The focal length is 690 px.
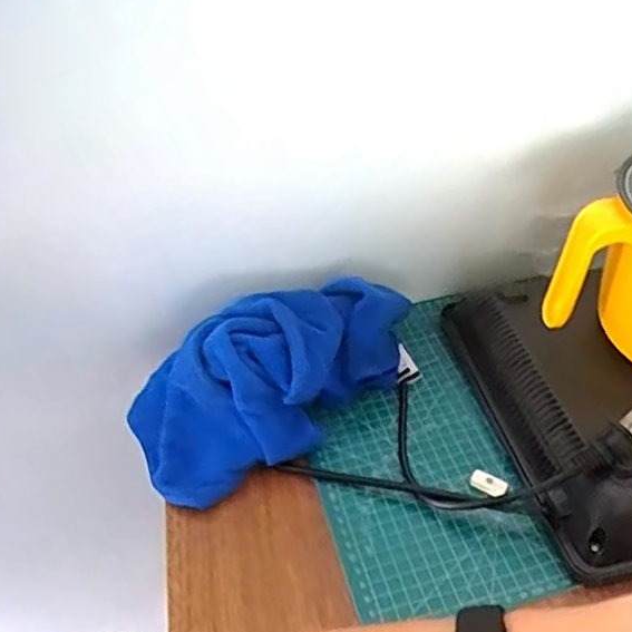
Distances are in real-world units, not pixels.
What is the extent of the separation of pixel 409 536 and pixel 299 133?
0.280m

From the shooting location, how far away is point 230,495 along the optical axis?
0.505 m

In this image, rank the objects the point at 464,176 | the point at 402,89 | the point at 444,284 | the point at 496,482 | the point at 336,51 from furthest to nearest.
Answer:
the point at 444,284, the point at 464,176, the point at 496,482, the point at 402,89, the point at 336,51

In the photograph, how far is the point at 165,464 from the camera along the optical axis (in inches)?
20.13

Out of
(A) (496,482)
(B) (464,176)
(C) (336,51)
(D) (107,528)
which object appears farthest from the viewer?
(D) (107,528)

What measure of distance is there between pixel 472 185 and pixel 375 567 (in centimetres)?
30.8

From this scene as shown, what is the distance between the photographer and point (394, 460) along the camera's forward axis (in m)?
0.522

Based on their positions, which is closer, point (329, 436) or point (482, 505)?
point (482, 505)

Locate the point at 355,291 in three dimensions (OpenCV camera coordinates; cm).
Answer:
(3.1, -2.0, 54.6)

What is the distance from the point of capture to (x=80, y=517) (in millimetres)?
778

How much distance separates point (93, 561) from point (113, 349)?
0.330 metres

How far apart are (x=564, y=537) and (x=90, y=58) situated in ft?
1.317

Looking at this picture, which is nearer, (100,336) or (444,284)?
(100,336)

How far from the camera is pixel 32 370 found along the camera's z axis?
62.1cm

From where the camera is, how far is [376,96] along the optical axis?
0.438 metres

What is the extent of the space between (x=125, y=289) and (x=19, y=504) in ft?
1.142

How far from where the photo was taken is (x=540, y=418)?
0.495m

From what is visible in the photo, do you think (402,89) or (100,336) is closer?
(402,89)

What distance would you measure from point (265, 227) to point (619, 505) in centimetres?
31.0

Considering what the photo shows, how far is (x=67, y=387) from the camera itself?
0.649 m

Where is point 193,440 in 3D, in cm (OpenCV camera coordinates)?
(-9.0, 9.1, 50.6)

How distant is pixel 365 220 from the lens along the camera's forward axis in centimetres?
55.3

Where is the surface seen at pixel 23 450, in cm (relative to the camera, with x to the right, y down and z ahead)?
(-29.6, 13.6, 70.6)
